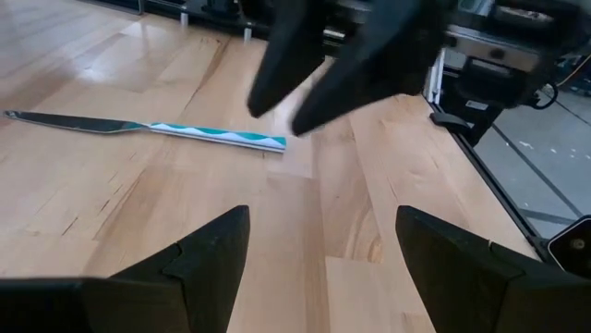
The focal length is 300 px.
Question: Gripper needs to face the light-blue-handled knife near x=93, y=125. What's the shift across and up/down?
Options: 184 millimetres left / 5 millimetres up | 184 millimetres right / 5 millimetres up
Answer: 184 millimetres left / 5 millimetres up

Question: What's the remaining forward stroke to the light-blue-handled knife near x=93, y=125?
Options: 152 millimetres | 74 millimetres
Answer: 152 millimetres

